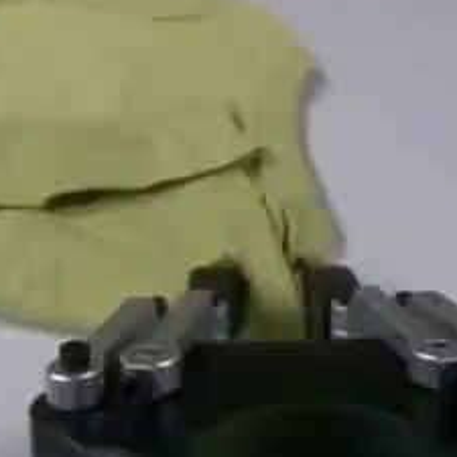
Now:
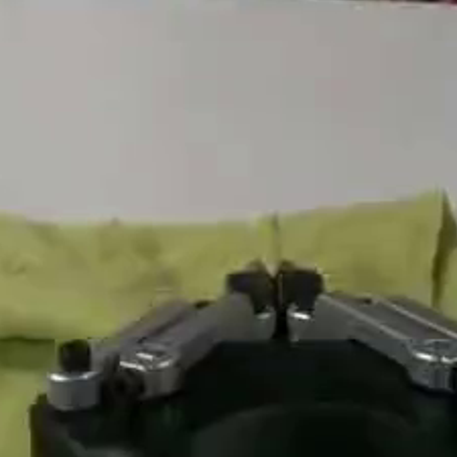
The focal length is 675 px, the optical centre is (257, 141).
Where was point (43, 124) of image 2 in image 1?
out of view
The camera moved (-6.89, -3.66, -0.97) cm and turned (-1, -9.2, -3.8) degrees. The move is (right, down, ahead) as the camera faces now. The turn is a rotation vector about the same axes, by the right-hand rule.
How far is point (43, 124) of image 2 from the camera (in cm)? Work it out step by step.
Match in image 1: out of view, so can't triangulate
Depth ≈ 39.4 cm
